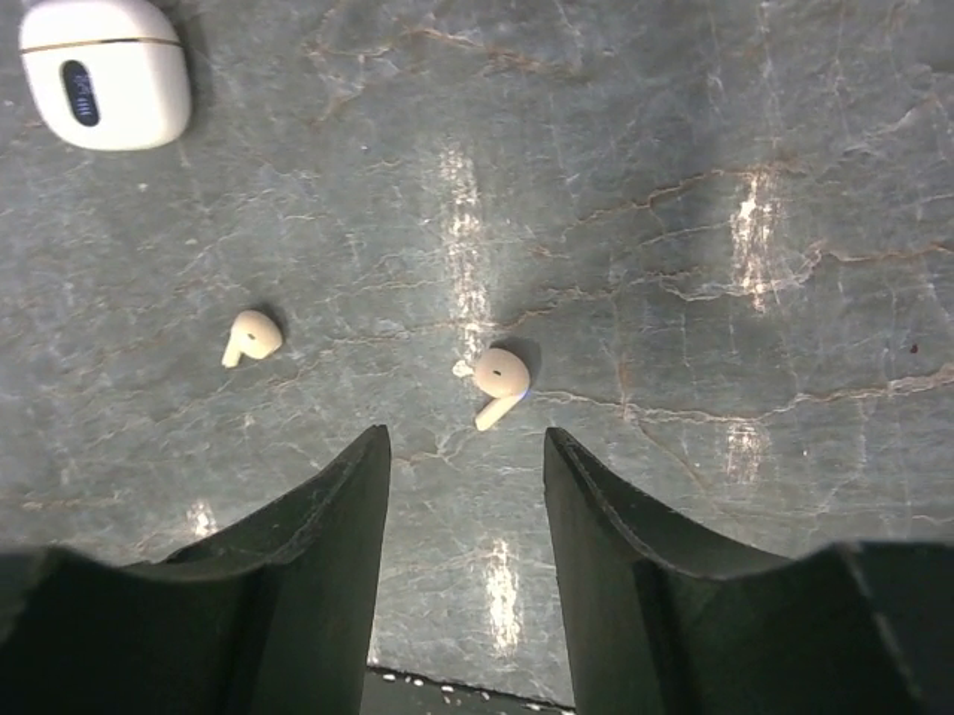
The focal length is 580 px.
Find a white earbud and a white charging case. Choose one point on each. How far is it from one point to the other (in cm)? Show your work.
White earbud: at (501, 373), depth ≈ 18.3 cm
White charging case: at (105, 60), depth ≈ 17.3 cm
Offset in the image plane ≈ 15.2 cm
Depth offset = 18.3 − 17.3 = 1.0 cm
Distance = √(offset in the image plane² + depth offset²) = √(15.2² + 1.0²) = 15.2 cm
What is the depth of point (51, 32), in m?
0.175
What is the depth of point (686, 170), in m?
0.158
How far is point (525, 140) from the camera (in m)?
0.168
